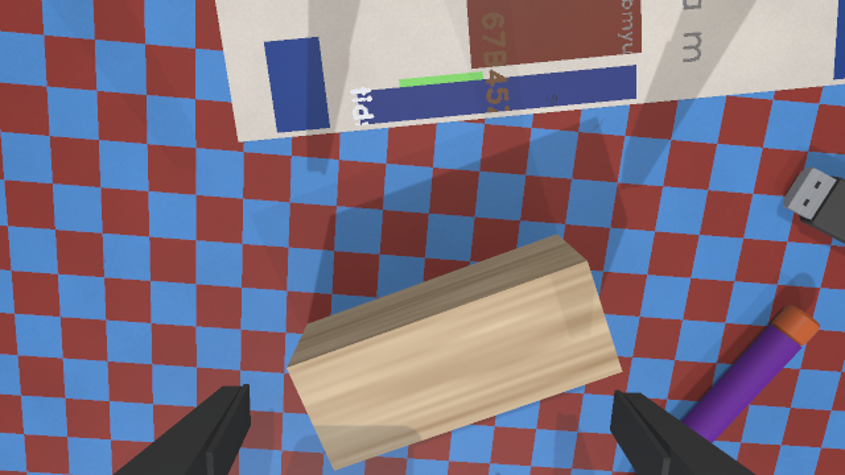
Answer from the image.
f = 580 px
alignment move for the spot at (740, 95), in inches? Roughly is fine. 4 in right and 3 in up
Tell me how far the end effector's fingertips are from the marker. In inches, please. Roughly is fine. about 4 in
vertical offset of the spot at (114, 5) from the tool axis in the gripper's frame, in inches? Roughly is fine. 4 in up
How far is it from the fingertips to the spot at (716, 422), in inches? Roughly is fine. about 4 in
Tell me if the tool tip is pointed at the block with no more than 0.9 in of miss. yes
